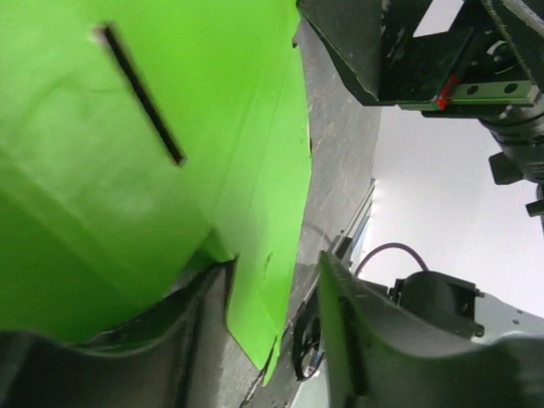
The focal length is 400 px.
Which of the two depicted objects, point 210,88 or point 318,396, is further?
point 318,396

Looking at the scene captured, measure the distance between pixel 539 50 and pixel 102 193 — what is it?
15.9 cm

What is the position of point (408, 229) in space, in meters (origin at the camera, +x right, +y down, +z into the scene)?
(0.246, 0.046, 0.703)

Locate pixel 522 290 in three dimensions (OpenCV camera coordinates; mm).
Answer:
(424, 147, 652)

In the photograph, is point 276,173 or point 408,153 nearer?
point 276,173

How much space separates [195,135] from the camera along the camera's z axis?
0.147 meters

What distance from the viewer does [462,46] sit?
0.703 feet

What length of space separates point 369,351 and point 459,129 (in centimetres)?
60.9

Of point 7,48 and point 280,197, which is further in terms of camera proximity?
point 280,197

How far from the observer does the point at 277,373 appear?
0.320 metres

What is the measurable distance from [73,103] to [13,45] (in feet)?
0.060

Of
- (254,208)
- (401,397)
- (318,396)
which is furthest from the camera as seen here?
(318,396)

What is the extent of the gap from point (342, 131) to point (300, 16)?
0.169 m

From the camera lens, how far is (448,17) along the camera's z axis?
54.5 centimetres

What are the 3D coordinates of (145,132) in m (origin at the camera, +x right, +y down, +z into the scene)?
(-0.039, -0.022, 0.121)

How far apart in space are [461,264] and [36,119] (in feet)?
2.376

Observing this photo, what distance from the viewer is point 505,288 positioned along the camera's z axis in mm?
665

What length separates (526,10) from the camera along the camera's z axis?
0.134 meters

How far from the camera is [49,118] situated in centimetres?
9.0

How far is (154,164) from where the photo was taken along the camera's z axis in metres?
0.129

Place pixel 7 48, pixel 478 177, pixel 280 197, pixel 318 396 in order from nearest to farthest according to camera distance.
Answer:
1. pixel 7 48
2. pixel 280 197
3. pixel 318 396
4. pixel 478 177

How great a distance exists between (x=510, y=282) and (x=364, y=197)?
0.303 meters

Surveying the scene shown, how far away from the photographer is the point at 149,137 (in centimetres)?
12.4
